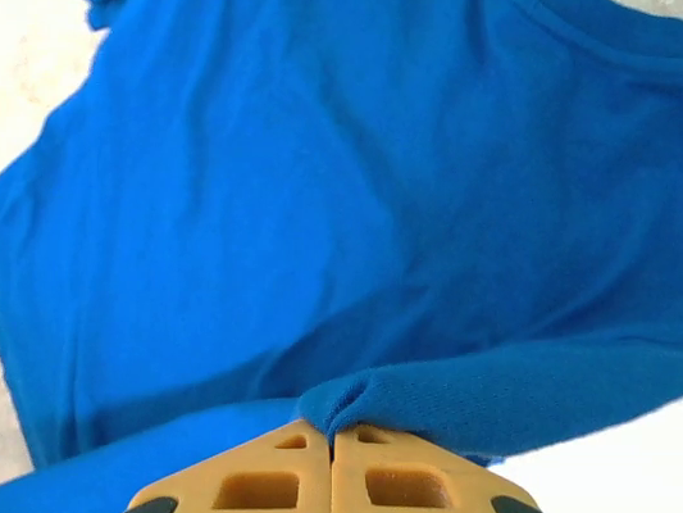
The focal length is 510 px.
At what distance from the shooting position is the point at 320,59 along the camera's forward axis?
29.8cm

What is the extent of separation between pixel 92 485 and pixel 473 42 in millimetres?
376

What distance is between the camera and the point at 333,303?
308 mm

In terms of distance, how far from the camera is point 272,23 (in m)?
0.31

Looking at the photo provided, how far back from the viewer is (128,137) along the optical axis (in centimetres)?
39.4

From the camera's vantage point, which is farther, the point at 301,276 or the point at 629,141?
the point at 301,276

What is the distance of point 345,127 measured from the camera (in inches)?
11.57

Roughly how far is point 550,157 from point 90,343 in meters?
0.40

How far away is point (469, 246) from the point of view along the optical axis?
26.5cm

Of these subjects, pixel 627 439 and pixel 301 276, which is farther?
pixel 301 276

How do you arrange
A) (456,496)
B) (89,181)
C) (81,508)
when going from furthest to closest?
(89,181), (81,508), (456,496)

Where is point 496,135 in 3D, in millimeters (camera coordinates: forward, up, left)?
(255, 61, -78)

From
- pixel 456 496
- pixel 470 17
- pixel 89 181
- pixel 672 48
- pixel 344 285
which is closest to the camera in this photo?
pixel 456 496

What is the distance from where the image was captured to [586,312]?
23.7 cm

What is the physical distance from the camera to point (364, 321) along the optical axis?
0.977 feet

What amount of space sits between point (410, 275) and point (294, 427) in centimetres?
20.3

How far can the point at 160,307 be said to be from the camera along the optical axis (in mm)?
389

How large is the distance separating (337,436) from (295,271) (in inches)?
9.59

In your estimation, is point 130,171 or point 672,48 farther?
point 130,171

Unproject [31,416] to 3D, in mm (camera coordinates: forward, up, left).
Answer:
(506, -164, 318)

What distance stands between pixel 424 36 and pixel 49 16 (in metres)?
0.38

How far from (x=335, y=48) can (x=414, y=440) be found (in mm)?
261

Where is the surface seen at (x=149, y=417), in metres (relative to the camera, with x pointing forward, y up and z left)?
(0.404, -0.130, 0.156)
